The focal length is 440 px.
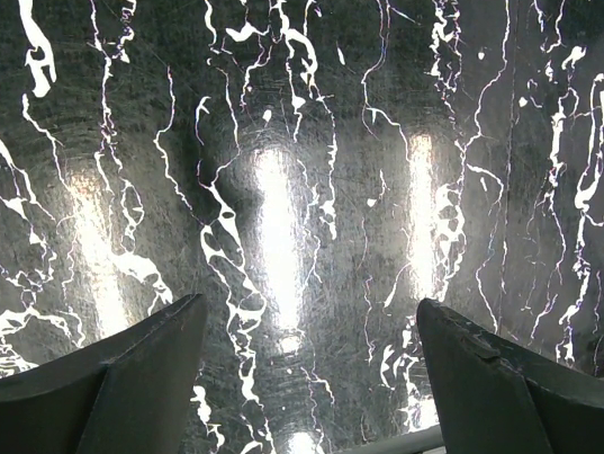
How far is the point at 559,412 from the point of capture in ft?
0.204

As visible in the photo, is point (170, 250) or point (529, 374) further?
point (170, 250)

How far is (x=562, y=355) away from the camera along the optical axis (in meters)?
0.380

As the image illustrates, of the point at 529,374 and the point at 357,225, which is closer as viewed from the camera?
the point at 529,374

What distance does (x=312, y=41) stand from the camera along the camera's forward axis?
271 mm

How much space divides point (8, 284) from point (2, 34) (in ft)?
0.438

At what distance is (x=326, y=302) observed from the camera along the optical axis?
0.308 m

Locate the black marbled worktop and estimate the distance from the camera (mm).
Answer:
[294, 143], 280 mm

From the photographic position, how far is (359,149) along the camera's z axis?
0.958ft

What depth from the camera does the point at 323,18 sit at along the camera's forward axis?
0.270 meters

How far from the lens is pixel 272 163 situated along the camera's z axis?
0.916 feet

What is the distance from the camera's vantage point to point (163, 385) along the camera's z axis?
0.104 meters

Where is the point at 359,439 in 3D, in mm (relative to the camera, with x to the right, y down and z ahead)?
(46, 170, 340)

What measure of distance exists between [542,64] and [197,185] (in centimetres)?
25.9

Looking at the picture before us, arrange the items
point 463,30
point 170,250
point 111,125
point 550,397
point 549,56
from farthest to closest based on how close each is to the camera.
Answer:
point 549,56 → point 463,30 → point 170,250 → point 111,125 → point 550,397

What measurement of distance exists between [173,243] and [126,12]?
0.130m

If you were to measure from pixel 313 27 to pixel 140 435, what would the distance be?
24.6 cm

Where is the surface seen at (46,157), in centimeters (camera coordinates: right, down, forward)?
(-14.0, -3.8, 24.7)
